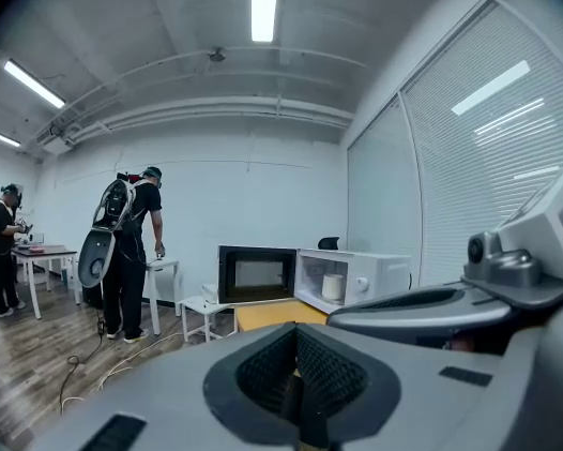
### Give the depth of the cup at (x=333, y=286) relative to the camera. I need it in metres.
0.62 metres.

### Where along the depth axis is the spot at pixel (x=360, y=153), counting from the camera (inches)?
73 inches.

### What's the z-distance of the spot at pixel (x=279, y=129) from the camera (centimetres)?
256 centimetres.

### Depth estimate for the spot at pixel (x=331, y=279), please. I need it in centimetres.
63 centimetres.

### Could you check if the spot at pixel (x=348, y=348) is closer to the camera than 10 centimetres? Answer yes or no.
Yes.

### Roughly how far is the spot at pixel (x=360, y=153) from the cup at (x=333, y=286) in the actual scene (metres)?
1.87 metres.

